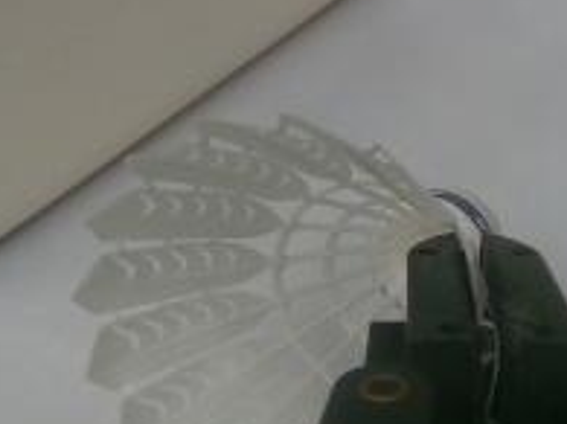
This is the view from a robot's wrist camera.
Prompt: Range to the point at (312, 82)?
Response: It's 25.4 cm away.

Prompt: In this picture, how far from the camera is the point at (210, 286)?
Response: The depth is 17.2 cm.

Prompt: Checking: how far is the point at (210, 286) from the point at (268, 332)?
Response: It comes to 2.0 cm.

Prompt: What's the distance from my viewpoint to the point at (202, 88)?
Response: The camera is 24.5 cm from the point at (202, 88).

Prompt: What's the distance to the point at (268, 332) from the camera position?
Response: Somewhere near 17.3 cm.

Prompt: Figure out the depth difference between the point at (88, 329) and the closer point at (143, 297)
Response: The point at (88, 329) is 4.2 cm farther back.

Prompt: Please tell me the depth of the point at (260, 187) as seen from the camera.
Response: 16.7 cm from the camera.

